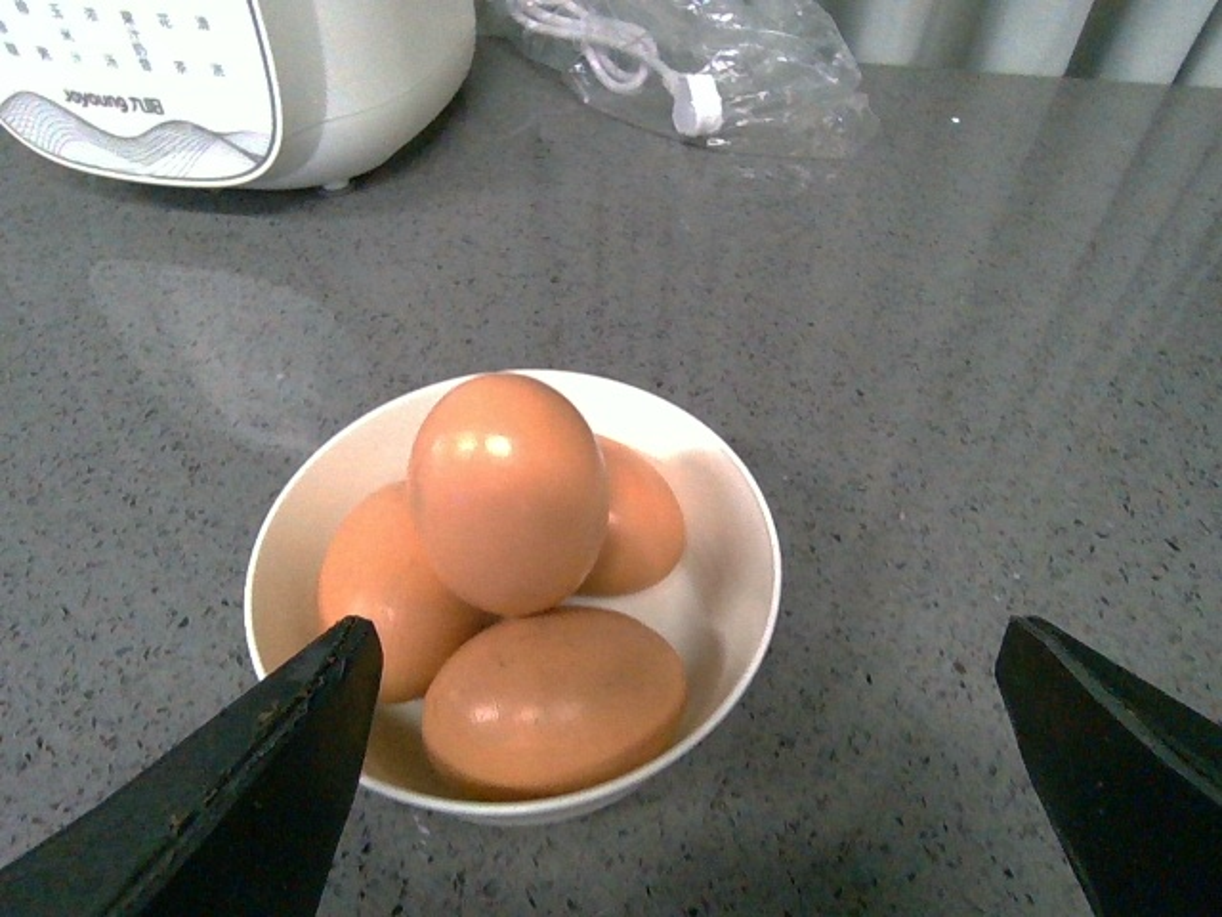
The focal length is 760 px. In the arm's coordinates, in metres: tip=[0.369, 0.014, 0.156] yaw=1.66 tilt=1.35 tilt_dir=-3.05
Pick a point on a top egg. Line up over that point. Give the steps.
Top egg: pixel (508, 488)
Where the gripper would land: (649, 886)
Gap right in the image ≈ -0.028 m
Gap up in the image ≈ 0.043 m
Image right, in the arm's axes = (cos(yaw), sin(yaw)) = (cos(1.66), sin(1.66)) = (-0.089, 0.996)
Image up, in the arm's axes = (-sin(yaw), cos(yaw)) = (-0.996, -0.089)
Move = gap right * image right + gap up * image up = -0.028 * (-0.089, 0.996) + 0.043 * (-0.996, -0.089) = (-0.040, -0.032) m
Goal = tip + move = (0.369, 0.014) + (-0.040, -0.032) = (0.329, -0.018) m
Distance to move = sqrt((-0.040)^2 + (-0.032)^2) = 0.051 m
Lined up already (within 0.02 m)? 0.051 >= 0.02, so no
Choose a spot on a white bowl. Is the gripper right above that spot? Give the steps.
White bowl: pixel (734, 497)
Where the gripper would land: (649, 886)
Gap right in the image ≈ 0.021 m
Gap up in the image ≈ 0.072 m
Image right, in the arm's axes = (cos(yaw), sin(yaw)) = (cos(1.66), sin(1.66)) = (-0.089, 0.996)
Image up, in the arm's axes = (-sin(yaw), cos(yaw)) = (-0.996, -0.089)
Move = gap right * image right + gap up * image up = 0.021 * (-0.089, 0.996) + 0.072 * (-0.996, -0.089) = (-0.074, 0.015) m
Goal = tip + move = (0.369, 0.014) + (-0.074, 0.015) = (0.295, 0.029) m
Distance to move = sqrt((-0.074)^2 + 0.015^2) = 0.076 m
Lined up (within 0.02 m)? 0.076 >= 0.02, so no
